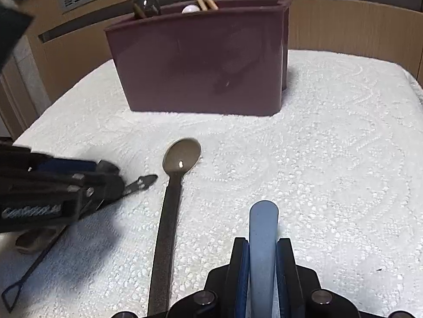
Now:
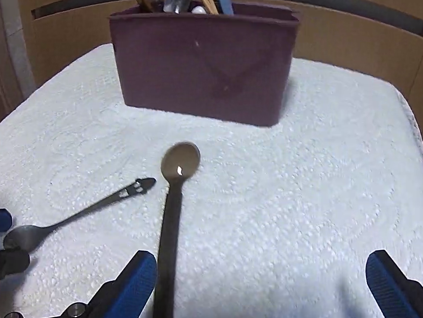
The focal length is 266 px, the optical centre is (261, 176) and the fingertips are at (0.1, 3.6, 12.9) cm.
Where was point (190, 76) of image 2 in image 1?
[188, 75]
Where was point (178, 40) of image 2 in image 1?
[171, 42]
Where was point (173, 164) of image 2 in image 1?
[174, 159]
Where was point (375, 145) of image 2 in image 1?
[381, 123]
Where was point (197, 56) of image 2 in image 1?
[191, 55]
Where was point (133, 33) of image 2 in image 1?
[129, 41]
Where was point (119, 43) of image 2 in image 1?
[117, 52]
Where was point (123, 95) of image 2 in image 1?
[128, 102]
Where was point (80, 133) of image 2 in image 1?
[88, 141]
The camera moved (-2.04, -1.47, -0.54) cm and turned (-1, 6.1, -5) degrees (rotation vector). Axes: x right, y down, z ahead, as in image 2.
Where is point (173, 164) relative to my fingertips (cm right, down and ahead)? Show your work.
Same point in image 1: (174, 159)
Lens distortion: small
Corrected for the turn = (174, 159) rotated by (1, -6.1, 5) degrees = (143, 144)
Disparity in x = 143 - 173 = -30 px
Pixels from centre = 143 - 261 = -118 px
Depth = (focal length * move right - pixels from centre * move ahead) / disparity = (266 * (-2.04) - (-118) * (-0.54)) / (-30) = (-542.64 - 63.72) / (-30) = -606.36 / (-30) = 20.2 cm
Right of the camera ≈ -7.0 cm
Down from the camera ≈ -0.9 cm
From the fingertips = (right, down, depth) - fingertips = (-7.0, -0.9, 20.2) - (0.1, 3.6, 12.9) = (-7.1, -4.5, 7.3) cm
If I closed now, would that point be between the fingertips? no
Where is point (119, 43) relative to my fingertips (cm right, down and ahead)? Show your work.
Same point in image 1: (117, 52)
Lens distortion: noticeable, but triangulation still works here
Corrected for the turn = (117, 52) rotated by (1, -6.1, 5) degrees = (89, 24)
Disparity in x = 89 - 119 = -30 px
Pixels from centre = 89 - 261 = -172 px
Depth = (focal length * move right - pixels from centre * move ahead) / disparity = (266 * (-2.04) - (-172) * (-0.54)) / (-30) = (-542.64 - 92.88) / (-30) = -635.52 / (-30) = 21.2 cm
Right of the camera ≈ -14.1 cm
Down from the camera ≈ -13.2 cm
From the fingertips = (right, down, depth) - fingertips = (-14.1, -13.2, 21.2) - (0.1, 3.6, 12.9) = (-14.2, -16.8, 8.3) cm
If I closed now, would that point be between the fingertips? no
